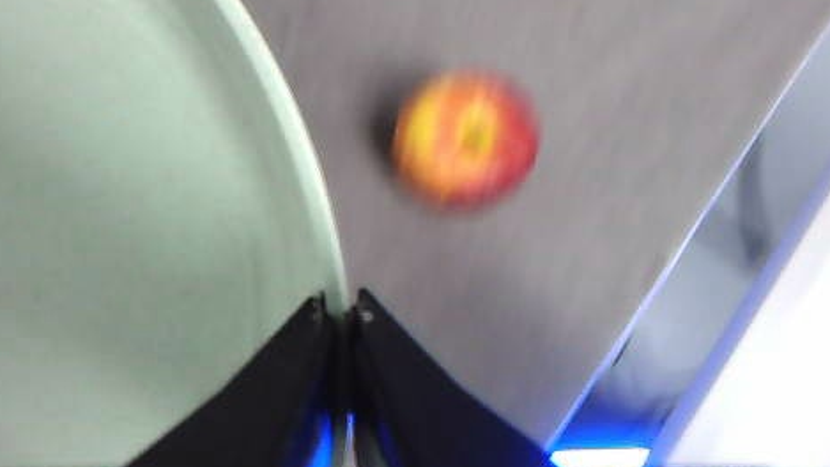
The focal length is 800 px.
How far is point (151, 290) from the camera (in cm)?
15.6
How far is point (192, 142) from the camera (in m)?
0.144
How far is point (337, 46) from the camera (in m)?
0.465
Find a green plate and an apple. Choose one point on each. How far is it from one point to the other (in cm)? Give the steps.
Green plate: pixel (46, 199), depth ≈ 16.0 cm
Apple: pixel (466, 137), depth ≈ 42.1 cm
Offset across the image ≈ 12.5 cm
Depth offset = 42.1 - 16.0 = 26.1 cm
Total distance = sqrt(offset across the image^2 + depth offset^2) = sqrt(12.5^2 + 26.1^2) = 28.9 cm
